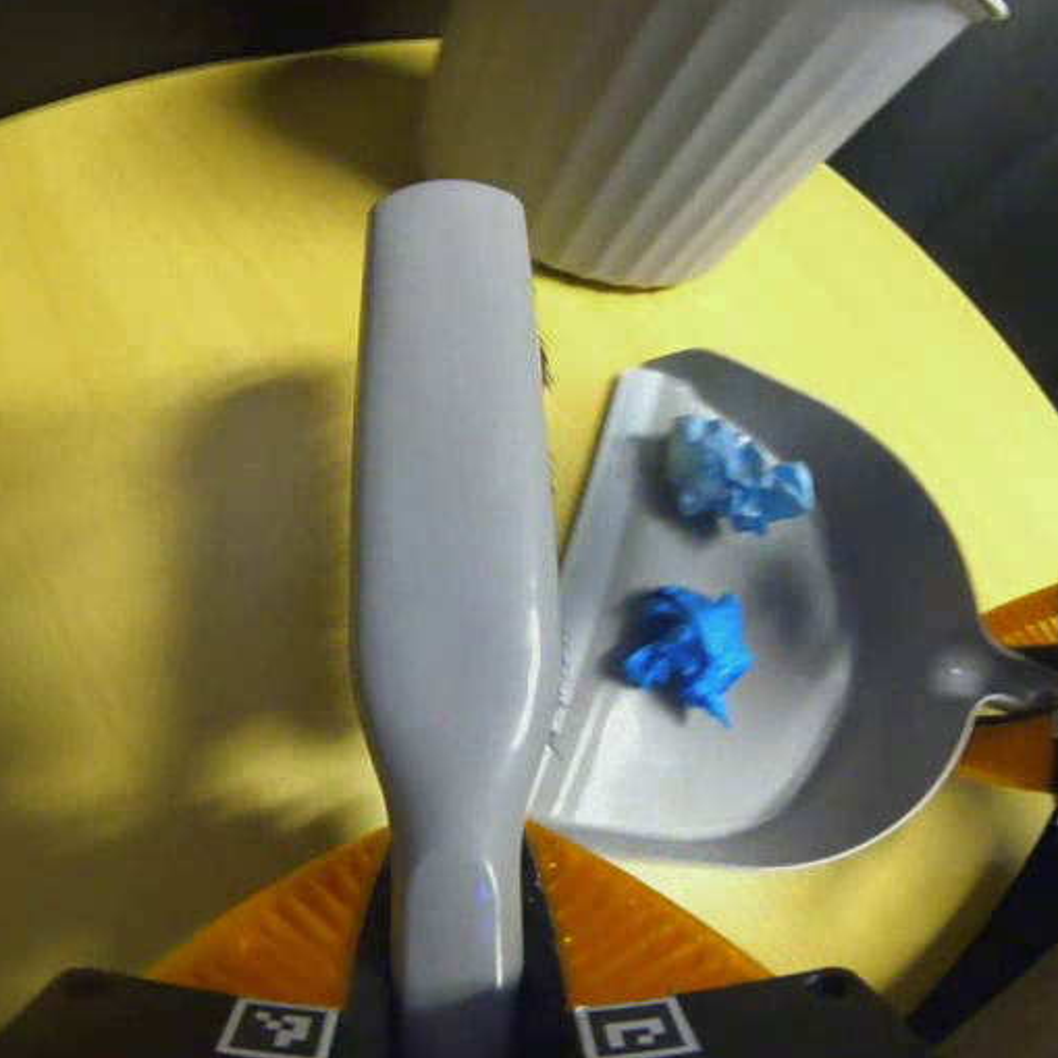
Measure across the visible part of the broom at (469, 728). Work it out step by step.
Actual size ≈ 3.0 cm
Edges: (366, 728), (543, 728)
Size in the image = 543 - 366 = 177 px
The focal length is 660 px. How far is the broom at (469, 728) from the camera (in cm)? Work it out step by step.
Distance from the camera = focal length · actual size / size in the image = 660 · 3.0 / 177 = 11.2 cm
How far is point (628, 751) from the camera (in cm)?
22.3
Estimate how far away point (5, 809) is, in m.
0.166
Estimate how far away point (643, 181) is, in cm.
23.3
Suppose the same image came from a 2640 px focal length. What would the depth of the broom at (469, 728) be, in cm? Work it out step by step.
Distance from the camera = focal length · actual size / size in the image = 2640 · 3.0 / 177 = 44.7 cm
